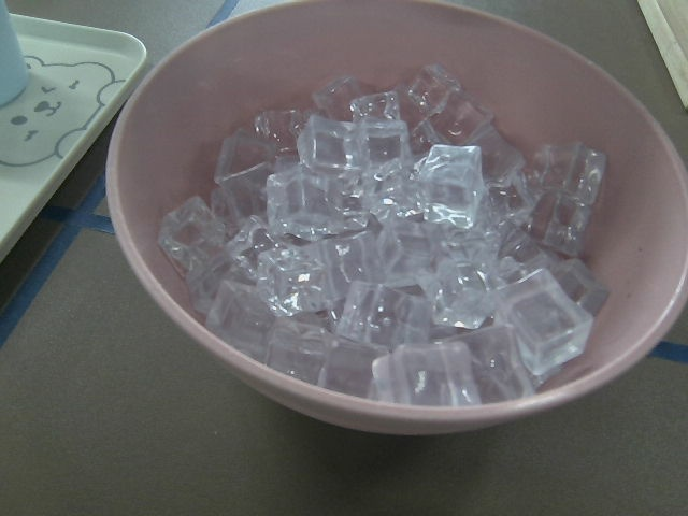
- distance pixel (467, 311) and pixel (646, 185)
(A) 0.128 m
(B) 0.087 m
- (B) 0.087 m
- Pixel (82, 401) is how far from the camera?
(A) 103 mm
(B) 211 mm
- (B) 211 mm
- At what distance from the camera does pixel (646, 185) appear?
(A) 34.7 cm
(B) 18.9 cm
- (B) 18.9 cm
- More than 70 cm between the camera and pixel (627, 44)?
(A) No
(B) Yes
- (A) No
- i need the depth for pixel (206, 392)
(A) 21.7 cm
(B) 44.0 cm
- (A) 21.7 cm
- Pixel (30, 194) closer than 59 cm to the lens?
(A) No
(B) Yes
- (B) Yes
